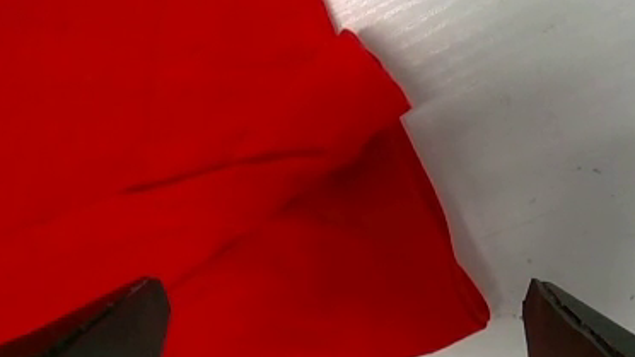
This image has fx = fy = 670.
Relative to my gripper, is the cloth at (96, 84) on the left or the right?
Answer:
Left, I think.
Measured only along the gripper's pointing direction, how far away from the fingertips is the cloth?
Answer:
0.086 m.
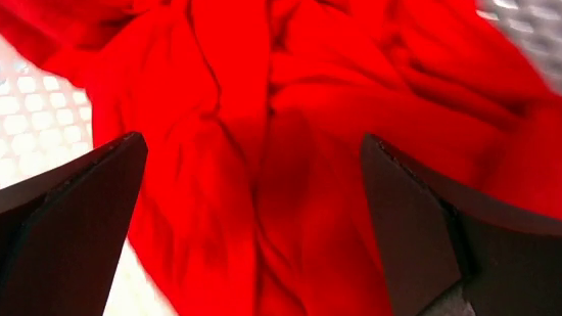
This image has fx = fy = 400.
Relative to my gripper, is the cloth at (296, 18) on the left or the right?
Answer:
Right, I think.
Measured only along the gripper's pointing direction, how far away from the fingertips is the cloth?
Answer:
0.068 m.
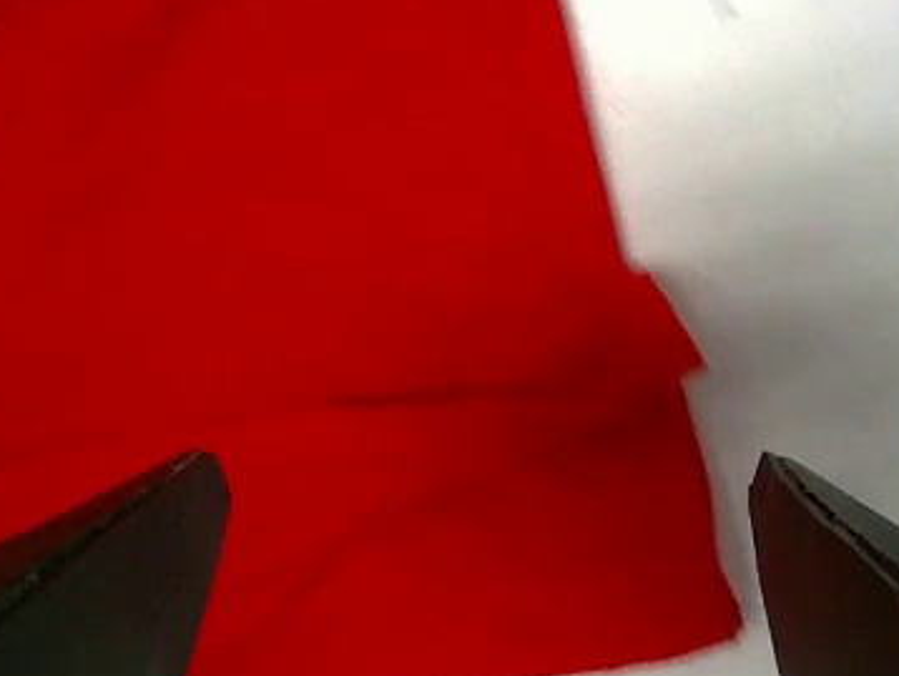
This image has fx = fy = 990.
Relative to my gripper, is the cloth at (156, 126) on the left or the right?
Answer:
Left, I think.
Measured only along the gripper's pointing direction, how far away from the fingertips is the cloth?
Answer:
0.130 m.
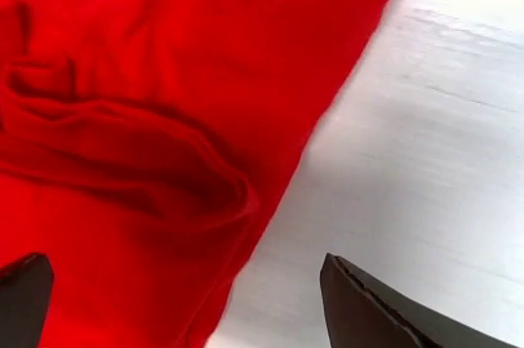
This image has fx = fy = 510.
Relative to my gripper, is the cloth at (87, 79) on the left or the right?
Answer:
Left, I think.
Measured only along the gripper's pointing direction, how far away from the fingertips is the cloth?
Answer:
0.076 m.
